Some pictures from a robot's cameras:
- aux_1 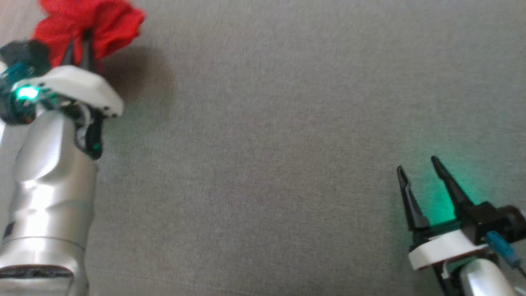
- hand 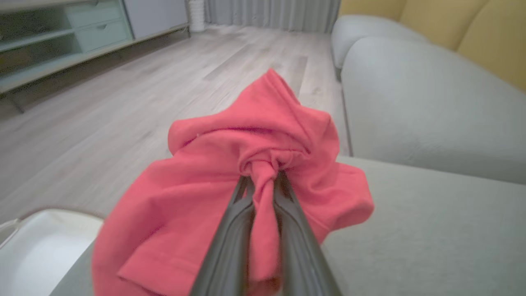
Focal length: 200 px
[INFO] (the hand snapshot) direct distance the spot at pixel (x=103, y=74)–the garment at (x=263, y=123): 201.8 centimeters
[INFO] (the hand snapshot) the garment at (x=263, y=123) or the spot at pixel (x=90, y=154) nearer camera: the garment at (x=263, y=123)
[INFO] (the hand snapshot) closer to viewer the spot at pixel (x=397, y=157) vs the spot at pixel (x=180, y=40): the spot at pixel (x=397, y=157)
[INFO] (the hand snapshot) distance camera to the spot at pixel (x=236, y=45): 228.2 centimeters
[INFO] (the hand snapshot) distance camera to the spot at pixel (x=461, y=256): 19.3 centimeters
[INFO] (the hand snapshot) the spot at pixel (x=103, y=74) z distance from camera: 153.7 centimeters
